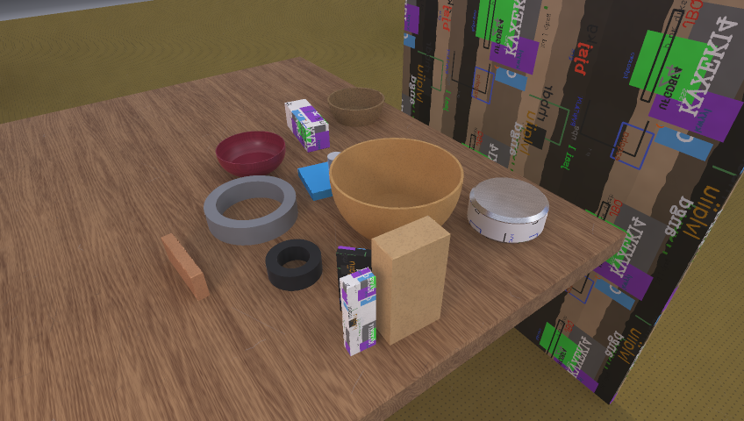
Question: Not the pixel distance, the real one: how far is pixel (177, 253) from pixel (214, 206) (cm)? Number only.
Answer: 8.7

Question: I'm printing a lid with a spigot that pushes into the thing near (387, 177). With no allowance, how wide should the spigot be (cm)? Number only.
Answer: 13.6

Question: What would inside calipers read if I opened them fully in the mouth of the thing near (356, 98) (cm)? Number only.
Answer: 8.6

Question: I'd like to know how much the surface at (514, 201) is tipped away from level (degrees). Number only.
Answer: 0

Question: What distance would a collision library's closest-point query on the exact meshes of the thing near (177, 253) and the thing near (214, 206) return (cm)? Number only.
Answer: 4.1

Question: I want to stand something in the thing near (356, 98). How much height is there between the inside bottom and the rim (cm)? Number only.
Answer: 2.8

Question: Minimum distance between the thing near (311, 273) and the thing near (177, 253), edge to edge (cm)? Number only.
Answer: 5.6

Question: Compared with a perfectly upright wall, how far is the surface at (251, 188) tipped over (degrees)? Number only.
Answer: 0

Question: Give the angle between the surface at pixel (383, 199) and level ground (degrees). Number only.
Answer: 0

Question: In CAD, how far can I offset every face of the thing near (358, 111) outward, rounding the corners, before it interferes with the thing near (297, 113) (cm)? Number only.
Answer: 3.1

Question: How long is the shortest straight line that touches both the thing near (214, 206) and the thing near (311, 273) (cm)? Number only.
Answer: 3.1

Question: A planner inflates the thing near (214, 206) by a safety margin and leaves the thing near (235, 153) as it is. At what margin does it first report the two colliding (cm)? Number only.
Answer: 1.1

